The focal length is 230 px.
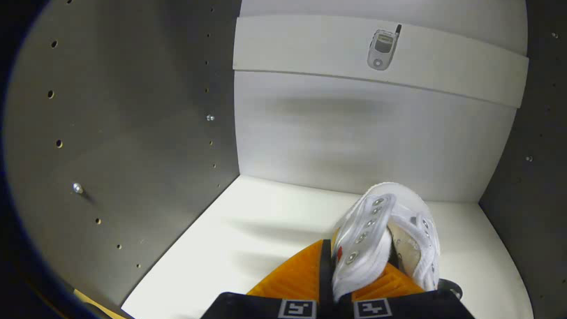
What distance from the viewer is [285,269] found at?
0.110 meters

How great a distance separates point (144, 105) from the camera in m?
0.148

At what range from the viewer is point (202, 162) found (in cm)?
24.2

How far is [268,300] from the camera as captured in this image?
0.073 m

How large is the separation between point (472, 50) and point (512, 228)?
9.13 inches

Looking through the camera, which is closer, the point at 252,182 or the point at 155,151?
the point at 155,151

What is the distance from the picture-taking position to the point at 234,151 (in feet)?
1.003

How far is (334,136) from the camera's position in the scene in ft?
0.832

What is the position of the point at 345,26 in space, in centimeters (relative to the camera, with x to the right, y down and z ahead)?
(5.6, -15.5, 18.8)

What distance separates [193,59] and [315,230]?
8.85 inches

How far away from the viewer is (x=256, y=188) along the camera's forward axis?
0.976 feet

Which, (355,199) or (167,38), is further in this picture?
(355,199)

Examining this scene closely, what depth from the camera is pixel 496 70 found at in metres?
0.146

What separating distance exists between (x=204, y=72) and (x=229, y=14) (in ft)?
0.273

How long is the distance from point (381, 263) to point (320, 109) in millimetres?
192

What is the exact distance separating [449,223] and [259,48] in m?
0.321

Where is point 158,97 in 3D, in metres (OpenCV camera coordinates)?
(-0.105, -0.053, 0.160)

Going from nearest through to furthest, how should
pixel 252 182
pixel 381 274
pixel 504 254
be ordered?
pixel 381 274 → pixel 504 254 → pixel 252 182

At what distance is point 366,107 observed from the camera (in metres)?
0.225

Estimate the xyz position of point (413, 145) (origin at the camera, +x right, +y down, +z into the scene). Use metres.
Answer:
(0.145, -0.016, 0.227)

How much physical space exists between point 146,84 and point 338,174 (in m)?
0.235

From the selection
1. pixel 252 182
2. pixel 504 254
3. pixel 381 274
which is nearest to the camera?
pixel 381 274

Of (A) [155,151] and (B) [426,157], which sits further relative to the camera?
(B) [426,157]
